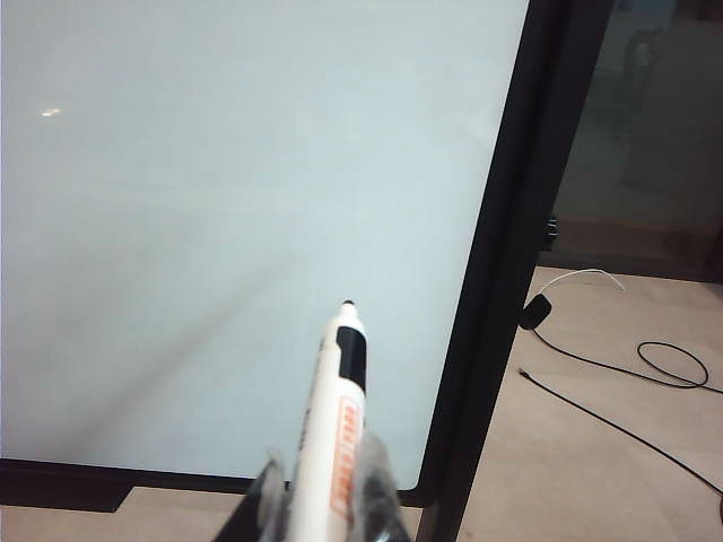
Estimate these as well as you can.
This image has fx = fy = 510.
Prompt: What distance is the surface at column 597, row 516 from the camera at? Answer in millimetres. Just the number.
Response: 1194

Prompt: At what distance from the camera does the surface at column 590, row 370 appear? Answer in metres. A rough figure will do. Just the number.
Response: 1.76

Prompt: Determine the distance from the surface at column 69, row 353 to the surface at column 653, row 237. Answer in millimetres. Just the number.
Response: 2686

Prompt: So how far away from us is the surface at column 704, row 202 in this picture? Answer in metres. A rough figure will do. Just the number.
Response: 2.43

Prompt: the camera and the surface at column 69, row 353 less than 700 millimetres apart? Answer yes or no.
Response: yes

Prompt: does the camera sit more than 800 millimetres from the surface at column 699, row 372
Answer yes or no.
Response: yes

